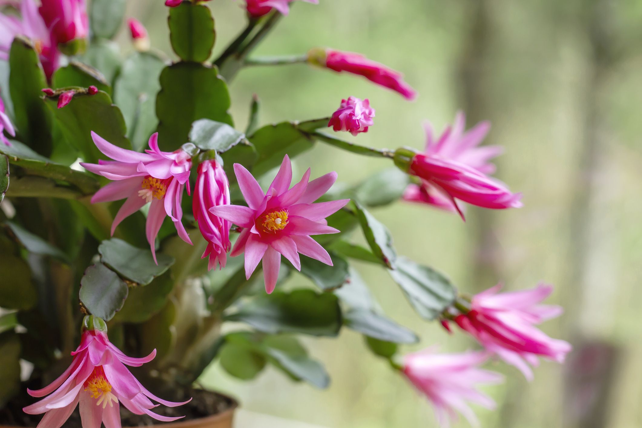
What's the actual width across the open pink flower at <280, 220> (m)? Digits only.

0.04

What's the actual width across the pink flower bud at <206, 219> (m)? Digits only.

0.01

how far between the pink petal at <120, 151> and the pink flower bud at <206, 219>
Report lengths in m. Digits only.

0.04

